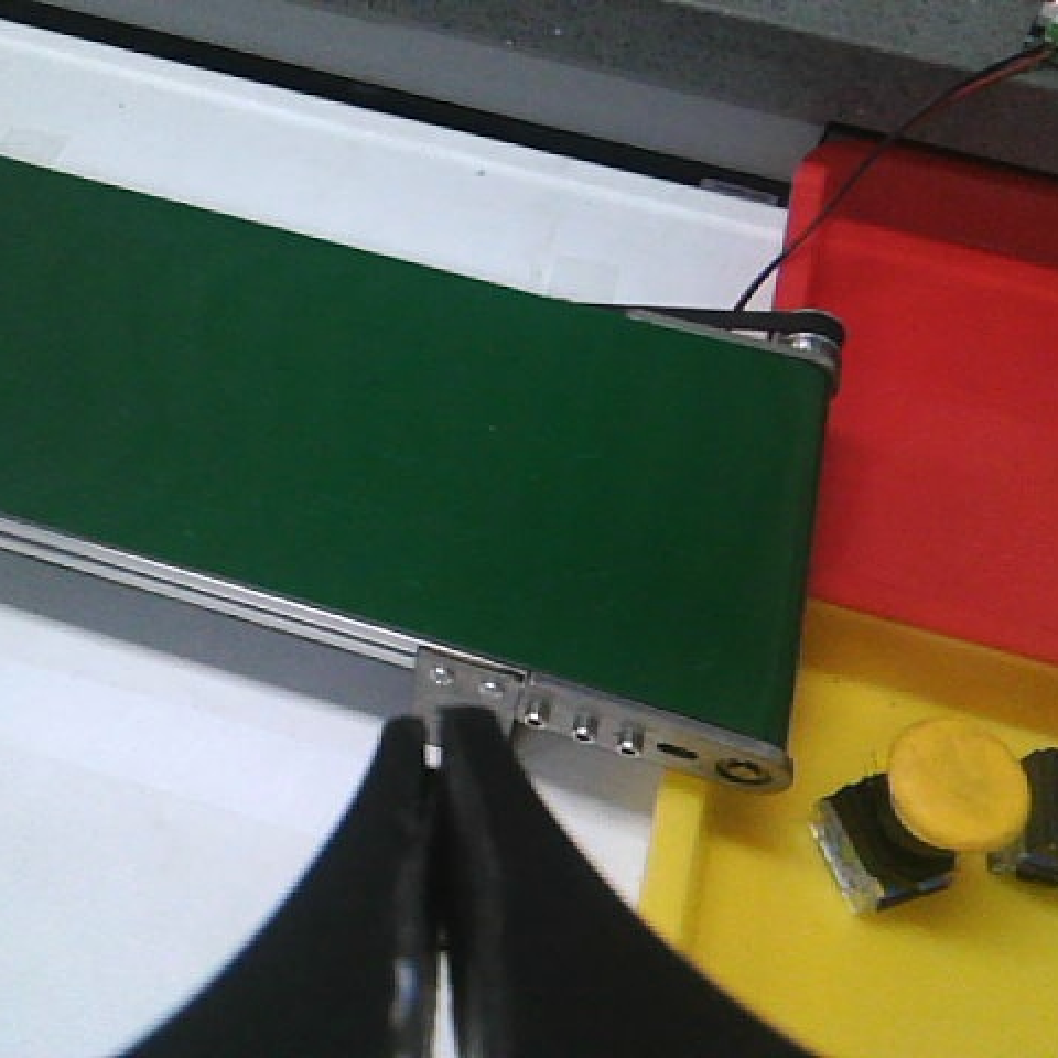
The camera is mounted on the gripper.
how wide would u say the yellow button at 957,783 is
Roughly 3.8 cm
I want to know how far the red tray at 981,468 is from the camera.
Roughly 45.3 cm
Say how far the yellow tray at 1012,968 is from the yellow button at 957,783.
Roughly 9.1 cm
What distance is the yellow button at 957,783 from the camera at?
Roughly 30.4 cm
